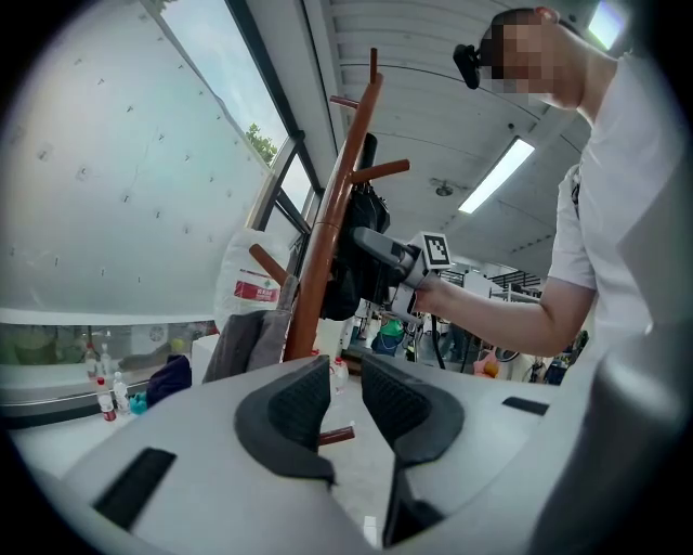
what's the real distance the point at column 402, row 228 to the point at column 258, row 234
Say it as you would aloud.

One hundred twenty-three inches.

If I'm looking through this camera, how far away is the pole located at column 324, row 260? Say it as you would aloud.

Seven inches.

